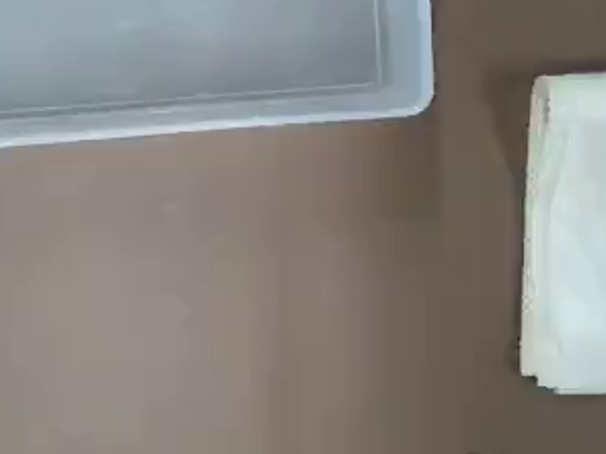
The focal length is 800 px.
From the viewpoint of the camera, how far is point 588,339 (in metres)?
0.59

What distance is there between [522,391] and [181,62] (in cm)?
34.6

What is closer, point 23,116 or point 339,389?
point 23,116

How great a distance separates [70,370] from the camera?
580mm

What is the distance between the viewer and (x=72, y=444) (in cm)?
58.9

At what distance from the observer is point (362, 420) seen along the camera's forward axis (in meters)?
0.60

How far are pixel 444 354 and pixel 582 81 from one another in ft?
0.71

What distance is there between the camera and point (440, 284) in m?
0.58

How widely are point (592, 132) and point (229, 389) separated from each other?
31.7 cm

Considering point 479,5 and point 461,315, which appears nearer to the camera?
point 479,5

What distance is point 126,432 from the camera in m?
0.59

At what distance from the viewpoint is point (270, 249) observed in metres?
0.57

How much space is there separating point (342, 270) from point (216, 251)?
9.1cm

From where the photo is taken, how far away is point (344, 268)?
1.891 feet

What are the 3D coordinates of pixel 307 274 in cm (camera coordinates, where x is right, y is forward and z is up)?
(0.3, 57.6, -3.4)

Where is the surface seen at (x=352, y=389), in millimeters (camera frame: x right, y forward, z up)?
(36, 592, -119)
